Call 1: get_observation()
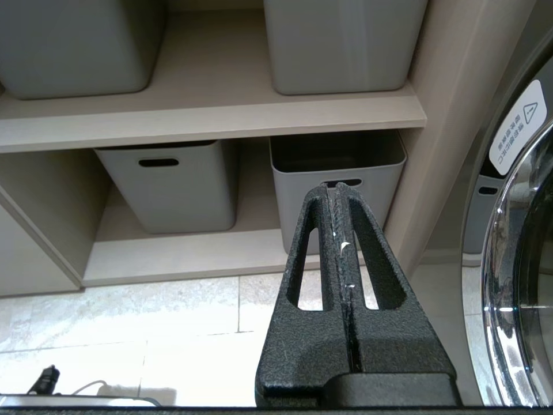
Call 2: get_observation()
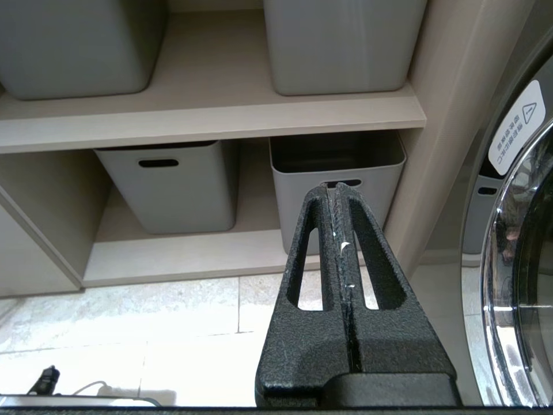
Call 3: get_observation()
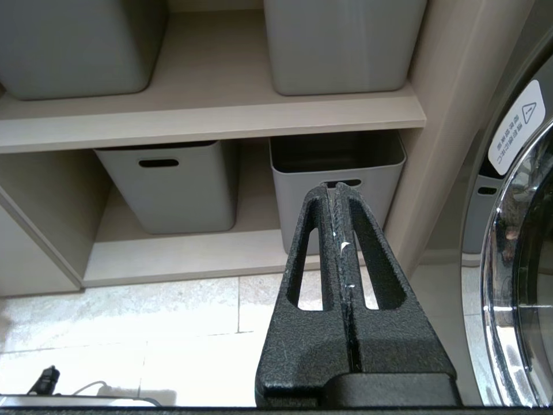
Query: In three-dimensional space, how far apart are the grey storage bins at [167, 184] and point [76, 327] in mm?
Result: 383
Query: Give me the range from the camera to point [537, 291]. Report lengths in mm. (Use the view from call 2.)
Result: 393
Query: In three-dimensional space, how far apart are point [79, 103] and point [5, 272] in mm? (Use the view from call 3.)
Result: 423
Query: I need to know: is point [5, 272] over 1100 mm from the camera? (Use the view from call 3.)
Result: No
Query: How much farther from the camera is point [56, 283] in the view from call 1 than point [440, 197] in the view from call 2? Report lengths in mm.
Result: 246
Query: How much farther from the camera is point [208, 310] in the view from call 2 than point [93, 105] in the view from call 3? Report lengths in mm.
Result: 223
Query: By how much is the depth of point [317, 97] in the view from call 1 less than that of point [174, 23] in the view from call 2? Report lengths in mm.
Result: 205
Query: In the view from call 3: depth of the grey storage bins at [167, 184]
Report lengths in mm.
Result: 797
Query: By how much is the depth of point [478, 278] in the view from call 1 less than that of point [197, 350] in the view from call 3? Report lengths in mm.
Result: 379
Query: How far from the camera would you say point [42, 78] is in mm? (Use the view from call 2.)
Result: 614
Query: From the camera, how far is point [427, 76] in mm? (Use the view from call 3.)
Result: 542
